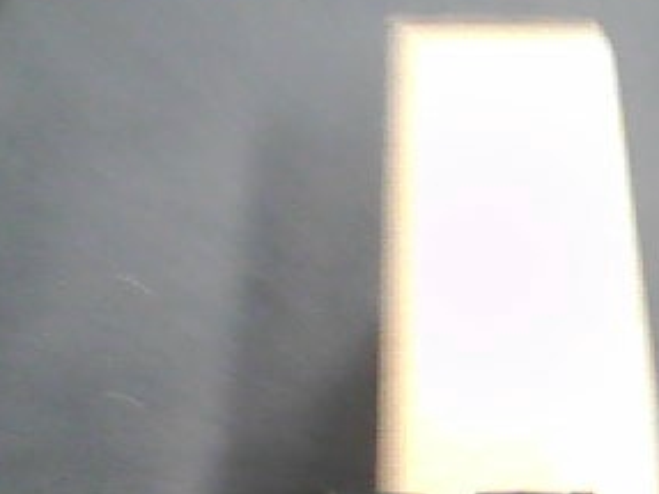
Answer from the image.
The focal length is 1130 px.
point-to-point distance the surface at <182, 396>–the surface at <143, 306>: 4 centimetres.
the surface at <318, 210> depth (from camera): 44 centimetres.
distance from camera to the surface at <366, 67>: 47 centimetres.
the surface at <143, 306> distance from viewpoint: 41 centimetres.
